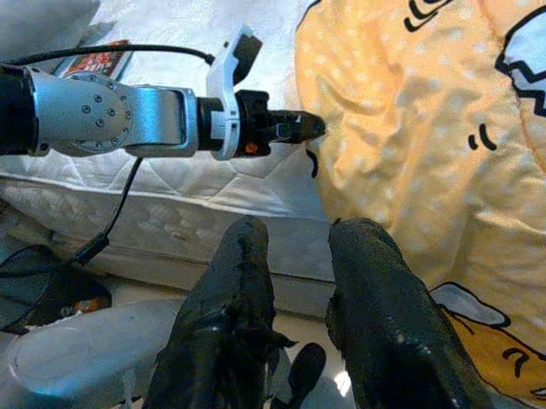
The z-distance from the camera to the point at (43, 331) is 32 cm.
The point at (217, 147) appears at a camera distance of 31 cm.
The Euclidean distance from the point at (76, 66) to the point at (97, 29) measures 14 cm.
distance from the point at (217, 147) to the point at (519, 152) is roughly 25 cm
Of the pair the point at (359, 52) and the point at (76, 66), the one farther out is the point at (76, 66).
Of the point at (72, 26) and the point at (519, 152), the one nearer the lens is the point at (519, 152).
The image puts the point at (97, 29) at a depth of 80 cm.
